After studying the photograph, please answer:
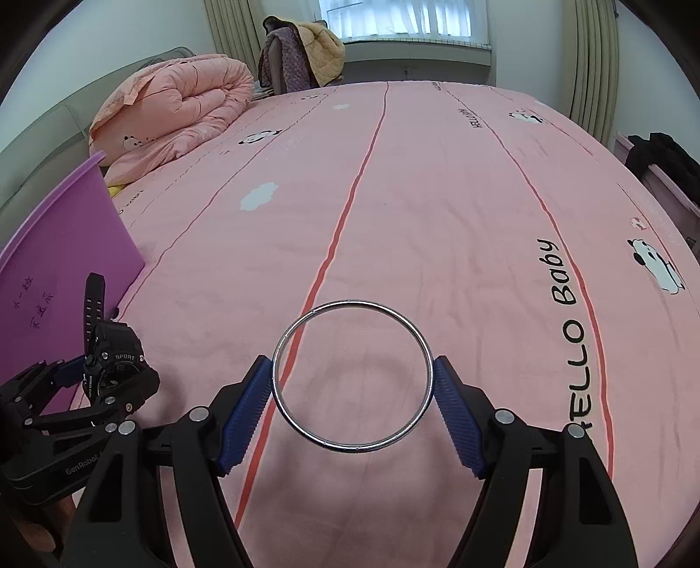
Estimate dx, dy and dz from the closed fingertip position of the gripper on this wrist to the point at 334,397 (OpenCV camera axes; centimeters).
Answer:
(-1.2, 2.8, 3.7)

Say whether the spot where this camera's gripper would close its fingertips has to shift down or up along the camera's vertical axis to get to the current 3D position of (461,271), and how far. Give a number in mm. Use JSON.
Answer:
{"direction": "up", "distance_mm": 59}

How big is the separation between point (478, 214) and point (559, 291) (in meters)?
0.124

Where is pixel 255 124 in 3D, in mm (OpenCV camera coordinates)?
(-341, -616, 761)

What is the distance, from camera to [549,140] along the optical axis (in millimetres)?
398

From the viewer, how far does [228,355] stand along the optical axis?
0.645 feet

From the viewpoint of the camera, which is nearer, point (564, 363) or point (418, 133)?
point (564, 363)

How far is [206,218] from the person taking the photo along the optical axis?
353 millimetres

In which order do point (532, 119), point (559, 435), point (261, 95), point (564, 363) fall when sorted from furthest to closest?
point (261, 95)
point (532, 119)
point (564, 363)
point (559, 435)

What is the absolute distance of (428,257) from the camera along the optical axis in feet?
0.762

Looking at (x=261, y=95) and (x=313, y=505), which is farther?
(x=261, y=95)

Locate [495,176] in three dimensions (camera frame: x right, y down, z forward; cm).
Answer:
(20.2, -17.1, 31.1)

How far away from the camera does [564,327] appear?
164 millimetres

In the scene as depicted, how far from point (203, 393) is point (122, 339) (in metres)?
0.078

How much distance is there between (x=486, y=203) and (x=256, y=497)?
352 mm

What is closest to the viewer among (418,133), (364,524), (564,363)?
(364,524)

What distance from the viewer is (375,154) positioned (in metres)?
0.392

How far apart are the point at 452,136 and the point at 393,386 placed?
0.477 metres

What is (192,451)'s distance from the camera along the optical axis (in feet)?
0.177

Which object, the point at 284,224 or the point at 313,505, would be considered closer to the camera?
the point at 313,505

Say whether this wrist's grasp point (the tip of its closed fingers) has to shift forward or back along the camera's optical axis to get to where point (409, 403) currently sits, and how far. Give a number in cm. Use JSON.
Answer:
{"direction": "forward", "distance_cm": 2.8}

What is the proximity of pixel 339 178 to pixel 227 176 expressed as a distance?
256 millimetres

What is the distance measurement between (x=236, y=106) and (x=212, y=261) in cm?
112.2

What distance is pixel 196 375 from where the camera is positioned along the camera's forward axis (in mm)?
188

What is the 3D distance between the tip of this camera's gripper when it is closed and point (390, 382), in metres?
0.049

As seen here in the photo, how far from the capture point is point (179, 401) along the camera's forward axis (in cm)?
17.3

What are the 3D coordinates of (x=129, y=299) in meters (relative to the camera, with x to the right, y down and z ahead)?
(-0.292, 0.001, 0.264)
